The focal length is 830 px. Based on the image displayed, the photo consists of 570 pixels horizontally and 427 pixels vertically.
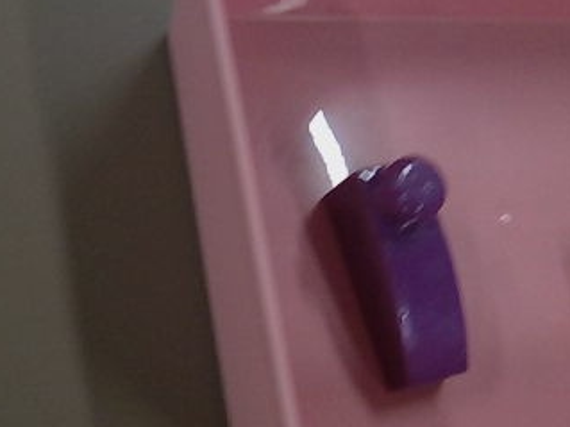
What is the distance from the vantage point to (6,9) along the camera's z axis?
36.8 cm

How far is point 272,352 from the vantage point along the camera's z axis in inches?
9.95

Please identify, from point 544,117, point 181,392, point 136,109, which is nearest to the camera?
point 181,392

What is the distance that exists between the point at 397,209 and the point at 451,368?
7.1 centimetres

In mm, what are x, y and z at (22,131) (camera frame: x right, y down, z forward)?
(-112, -35, 354)

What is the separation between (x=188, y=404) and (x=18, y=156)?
12.8cm

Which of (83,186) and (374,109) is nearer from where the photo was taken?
(83,186)

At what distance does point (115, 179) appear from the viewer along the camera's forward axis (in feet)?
1.180

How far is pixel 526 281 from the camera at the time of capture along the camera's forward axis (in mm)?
409

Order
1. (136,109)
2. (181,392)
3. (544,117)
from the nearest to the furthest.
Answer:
(181,392) → (136,109) → (544,117)

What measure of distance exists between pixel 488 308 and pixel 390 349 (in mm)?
71

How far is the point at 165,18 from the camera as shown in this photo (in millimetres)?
391

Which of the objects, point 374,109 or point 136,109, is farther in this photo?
point 374,109

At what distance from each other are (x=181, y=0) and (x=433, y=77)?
5.68 inches

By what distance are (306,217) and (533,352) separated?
126 millimetres

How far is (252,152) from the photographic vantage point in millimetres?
383

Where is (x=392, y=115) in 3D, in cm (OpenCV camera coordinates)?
(5.1, -4.6, 41.3)

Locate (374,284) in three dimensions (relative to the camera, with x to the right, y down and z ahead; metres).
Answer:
(0.037, 0.030, 0.353)

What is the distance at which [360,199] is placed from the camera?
1.161 ft

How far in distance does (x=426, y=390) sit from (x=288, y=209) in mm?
102

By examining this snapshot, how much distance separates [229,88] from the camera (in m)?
0.278

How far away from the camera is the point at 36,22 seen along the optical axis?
1.216ft

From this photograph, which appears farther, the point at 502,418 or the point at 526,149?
the point at 526,149
